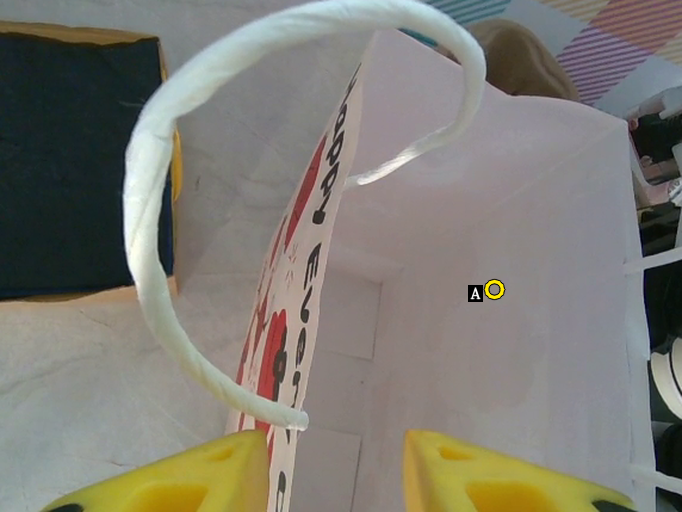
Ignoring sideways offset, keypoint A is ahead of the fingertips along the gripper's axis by 15.3 centimeters.
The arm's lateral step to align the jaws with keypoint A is 8.6 centimeters right.
